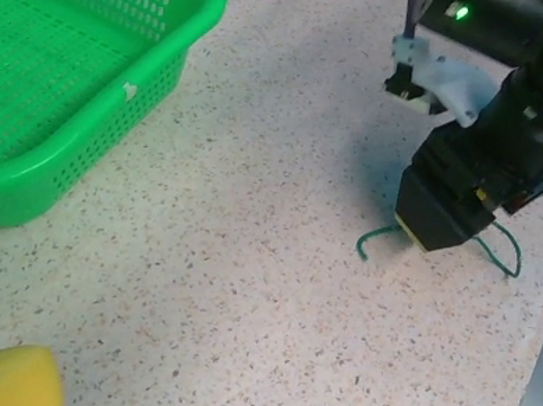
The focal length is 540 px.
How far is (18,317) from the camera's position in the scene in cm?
33.3

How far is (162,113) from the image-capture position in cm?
43.8

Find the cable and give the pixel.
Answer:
(376, 232)

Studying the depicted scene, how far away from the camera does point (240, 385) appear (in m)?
0.328

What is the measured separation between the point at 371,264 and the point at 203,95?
197 millimetres

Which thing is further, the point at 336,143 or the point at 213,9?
the point at 336,143

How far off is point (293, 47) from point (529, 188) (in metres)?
0.276

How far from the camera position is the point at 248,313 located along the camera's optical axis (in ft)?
1.160

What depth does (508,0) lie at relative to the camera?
235 mm

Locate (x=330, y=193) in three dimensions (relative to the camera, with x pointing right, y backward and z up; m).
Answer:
(0.046, -0.417, 0.007)

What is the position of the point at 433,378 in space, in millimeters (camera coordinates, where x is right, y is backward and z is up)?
(104, -344, -113)

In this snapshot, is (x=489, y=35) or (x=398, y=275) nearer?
(x=489, y=35)

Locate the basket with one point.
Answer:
(82, 146)

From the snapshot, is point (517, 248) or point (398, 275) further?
point (517, 248)

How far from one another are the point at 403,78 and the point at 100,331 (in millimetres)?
247

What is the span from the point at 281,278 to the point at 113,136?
0.502 ft

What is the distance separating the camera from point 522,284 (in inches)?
15.48

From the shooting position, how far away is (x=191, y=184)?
40.4 cm

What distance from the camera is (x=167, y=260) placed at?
1.204 feet
